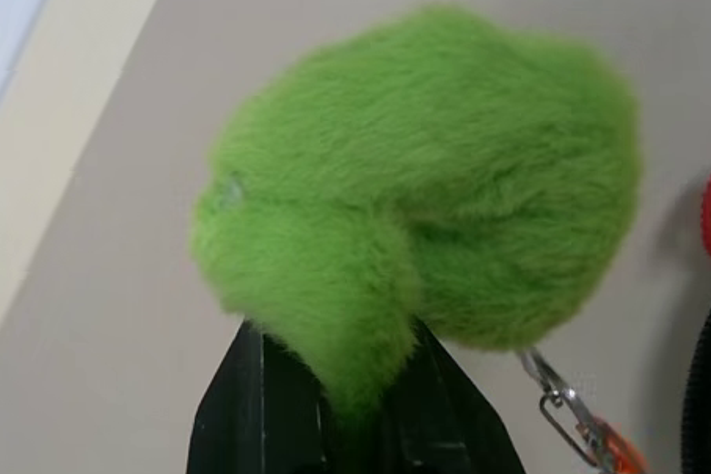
Would you mind estimating how wide the fluffy green pom-pom is, in cm? Answer: 5 centimeters
The small metal clasp — depth, in cm? Answer: 13 centimeters
